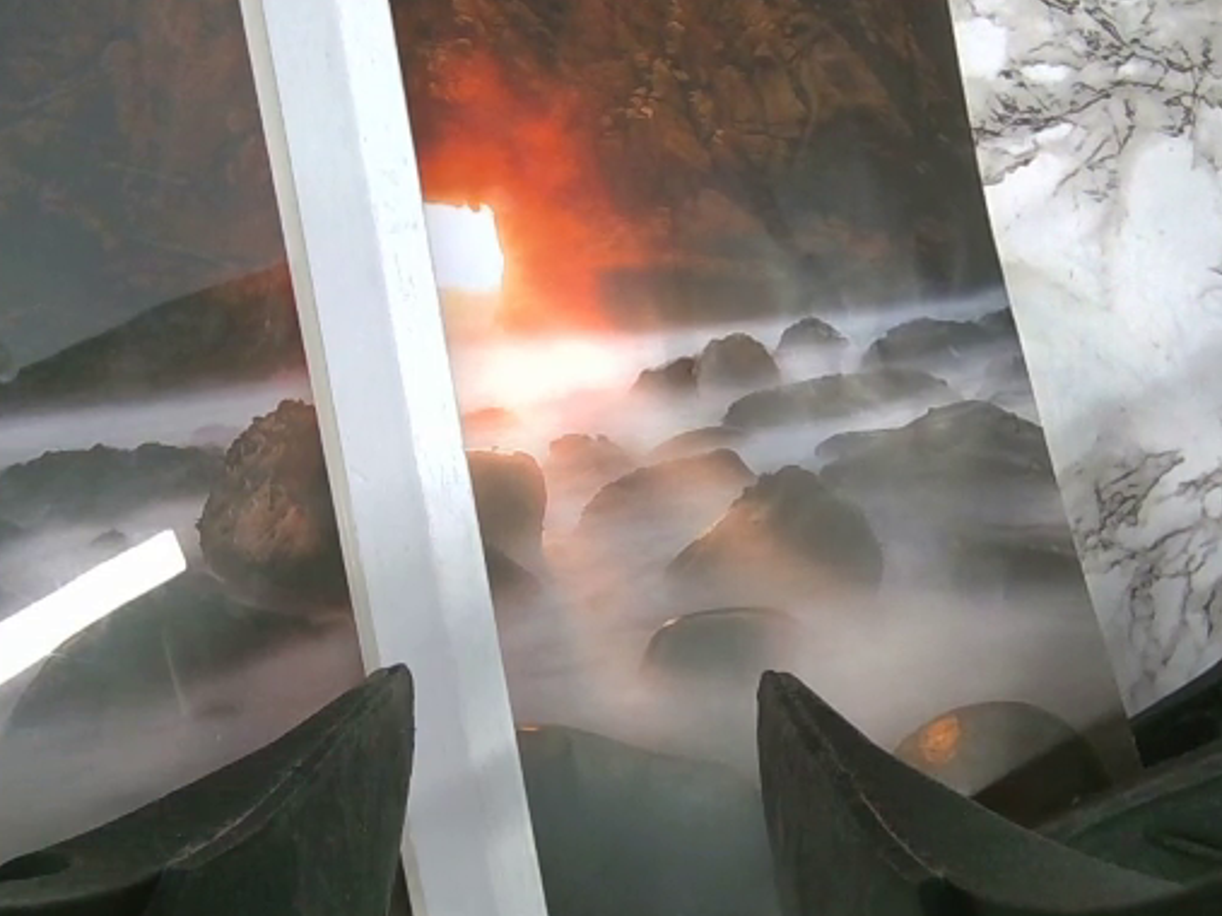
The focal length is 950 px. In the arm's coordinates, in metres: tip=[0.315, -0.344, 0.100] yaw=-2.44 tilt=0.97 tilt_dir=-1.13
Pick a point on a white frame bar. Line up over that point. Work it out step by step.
White frame bar: pixel (321, 37)
Where the gripper would land: (483, 668)
Offset right in the image ≈ -0.038 m
Offset up in the image ≈ 0.142 m
Image right, in the arm's axes = (cos(yaw), sin(yaw)) = (cos(-2.44), sin(-2.44)) = (-0.764, -0.645)
Image up, in the arm's axes = (-sin(yaw), cos(yaw)) = (0.645, -0.764)
Move = offset right × image right + offset up × image up = -0.038 × (-0.764, -0.645) + 0.142 × (0.645, -0.764) = (0.121, -0.084) m
New position = tip + move = (0.315, -0.344) + (0.121, -0.084) = (0.436, -0.428) m
Length of the move = √(0.121² + (-0.084)²) = 0.147 m
Lined up before moving (within 0.02 m)? 0.147 ≥ 0.02, so no
